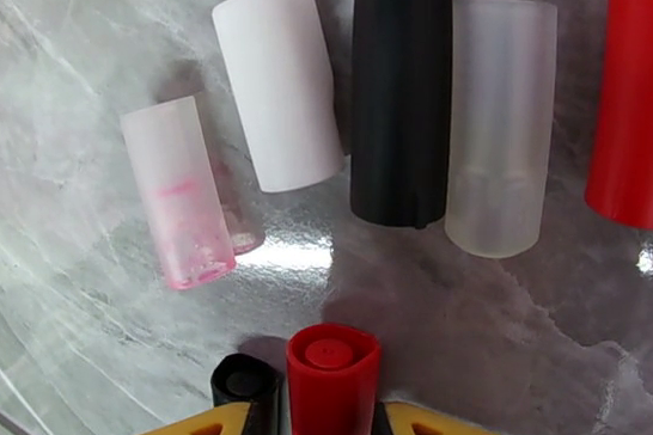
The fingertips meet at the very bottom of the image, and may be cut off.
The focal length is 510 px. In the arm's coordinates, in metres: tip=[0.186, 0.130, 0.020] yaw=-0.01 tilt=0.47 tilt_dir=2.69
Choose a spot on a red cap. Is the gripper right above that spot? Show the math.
Red cap: pixel (331, 397)
Spot straight below the gripper: (325, 422)
Gap right in the image ≈ 0.002 m
Gap up in the image ≈ 0.008 m
Image right, in the arm's axes = (cos(yaw), sin(yaw)) = (cos(-0.01), sin(-0.01)) = (1.000, -0.010)
Image up, in the arm's axes = (-sin(yaw), cos(yaw)) = (0.010, 1.000)
Move = gap right × image right + gap up × image up = 0.002 × (1.000, -0.010) + 0.008 × (0.010, 1.000) = (0.002, 0.008) m
Goal = tip + move = (0.186, 0.130) + (0.002, 0.008) = (0.188, 0.138) m
Length of the move = √(0.002² + 0.008²) = 0.008 m
Lined up (within 0.02 m)? 0.008 < 0.02, so yes
